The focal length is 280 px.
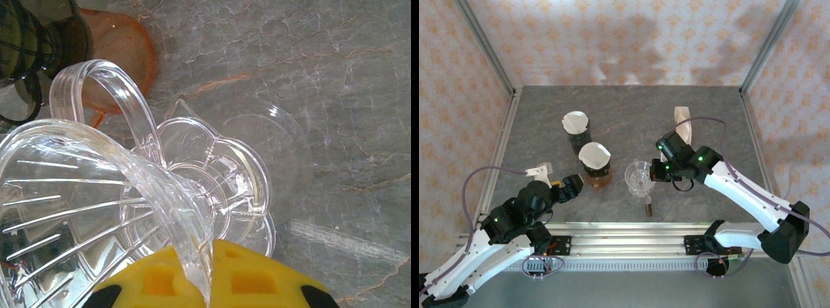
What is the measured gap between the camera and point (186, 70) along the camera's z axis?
27.6 cm

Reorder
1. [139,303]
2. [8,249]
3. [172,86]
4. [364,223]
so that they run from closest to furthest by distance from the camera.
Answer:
[139,303]
[8,249]
[364,223]
[172,86]

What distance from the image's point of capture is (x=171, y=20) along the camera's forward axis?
0.28 metres

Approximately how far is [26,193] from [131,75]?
20.7cm

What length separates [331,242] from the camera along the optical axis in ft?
0.78

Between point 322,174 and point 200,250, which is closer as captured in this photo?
point 200,250

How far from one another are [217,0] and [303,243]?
234mm

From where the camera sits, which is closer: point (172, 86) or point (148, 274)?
point (148, 274)

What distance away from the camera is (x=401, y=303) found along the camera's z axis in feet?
0.72

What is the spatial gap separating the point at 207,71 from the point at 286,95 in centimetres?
7.8

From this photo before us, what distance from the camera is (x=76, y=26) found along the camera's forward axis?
0.21 metres

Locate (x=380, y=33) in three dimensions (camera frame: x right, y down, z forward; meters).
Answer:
(0.131, -0.089, 0.203)

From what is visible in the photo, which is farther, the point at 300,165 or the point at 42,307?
the point at 300,165

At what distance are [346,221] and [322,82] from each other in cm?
11.7

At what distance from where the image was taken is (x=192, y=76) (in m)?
0.27

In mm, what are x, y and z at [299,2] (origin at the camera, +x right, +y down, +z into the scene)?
(77, -124, 224)

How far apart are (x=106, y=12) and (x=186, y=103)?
141 millimetres

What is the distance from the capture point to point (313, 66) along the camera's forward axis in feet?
0.74

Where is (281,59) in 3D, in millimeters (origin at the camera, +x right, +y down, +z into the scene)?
(64, -81, 236)

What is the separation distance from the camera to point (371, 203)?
0.725ft

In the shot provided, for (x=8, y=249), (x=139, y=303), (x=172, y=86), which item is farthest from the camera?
(x=172, y=86)

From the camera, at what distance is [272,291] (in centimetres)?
6.9

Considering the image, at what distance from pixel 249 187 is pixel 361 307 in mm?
137
